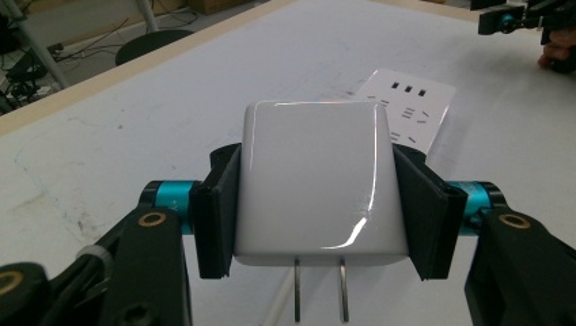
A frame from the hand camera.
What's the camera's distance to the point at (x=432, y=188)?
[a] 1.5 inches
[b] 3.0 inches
b
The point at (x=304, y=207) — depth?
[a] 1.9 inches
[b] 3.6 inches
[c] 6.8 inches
b
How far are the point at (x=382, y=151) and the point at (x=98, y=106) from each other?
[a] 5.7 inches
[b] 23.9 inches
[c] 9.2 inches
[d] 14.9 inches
d
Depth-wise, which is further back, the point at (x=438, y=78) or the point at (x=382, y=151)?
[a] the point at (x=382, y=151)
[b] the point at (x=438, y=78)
b
